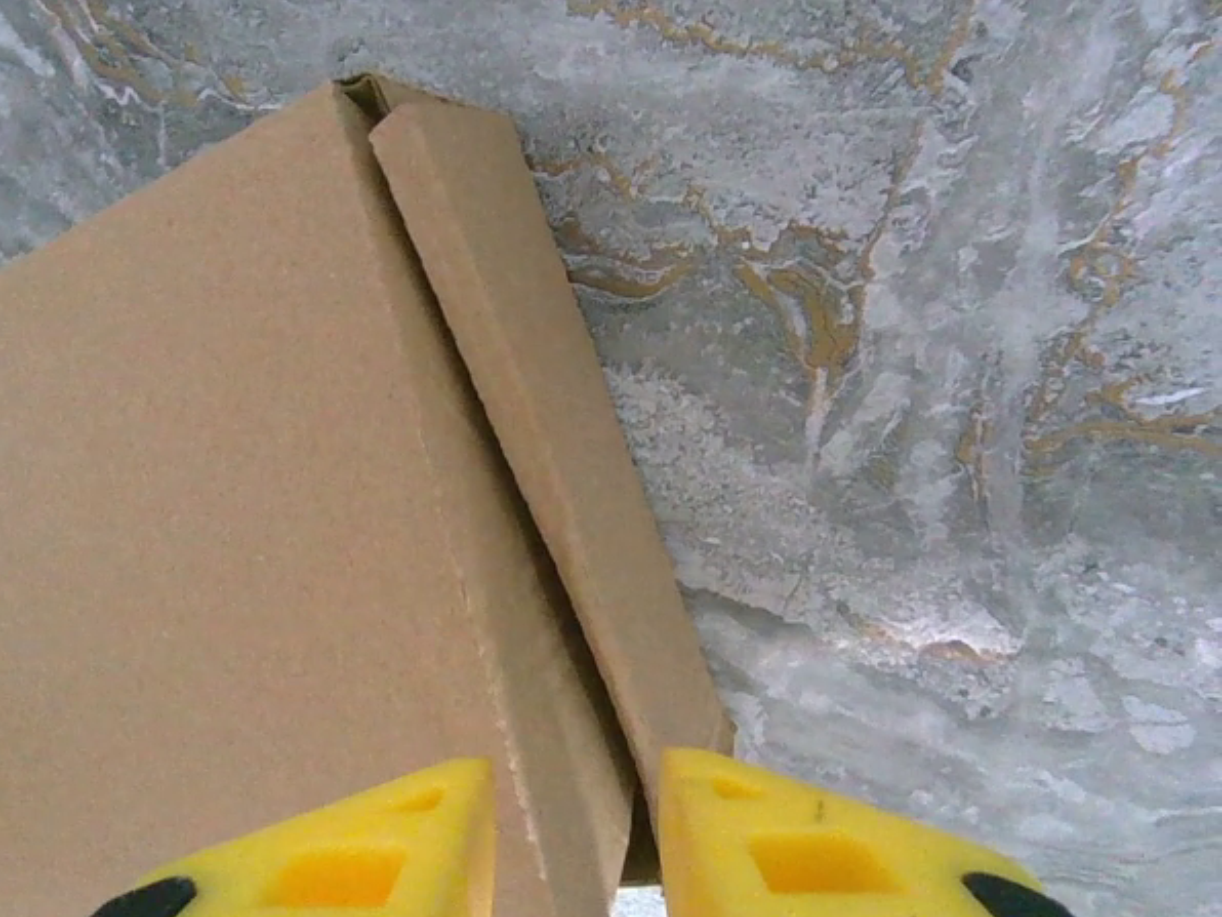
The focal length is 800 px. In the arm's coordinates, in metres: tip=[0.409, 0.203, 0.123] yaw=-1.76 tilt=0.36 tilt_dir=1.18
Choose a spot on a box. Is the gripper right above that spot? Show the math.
Box: pixel (286, 530)
Going straight down, the gripper lands at: (729, 485)
Gap right in the image ≈ -0.070 m
Gap up in the image ≈ 0.008 m, after correcting for the viewing angle (in raw pixels, the point is below the landing spot)
Image right, in the arm's axes = (cos(yaw), sin(yaw)) = (cos(-1.76), sin(-1.76)) = (-0.188, -0.982)
Image up, in the arm's axes = (-sin(yaw), cos(yaw)) = (0.982, -0.188)
Move = gap right × image right + gap up × image up = -0.070 × (-0.188, -0.982) + 0.008 × (0.982, -0.188) = (0.021, 0.067) m
Goal = tip + move = (0.409, 0.203) + (0.021, 0.067) = (0.430, 0.270) m
Distance to move = √(0.021² + 0.067²) = 0.070 m
Lined up (within 0.02 m)? 0.070 ≥ 0.02, so no
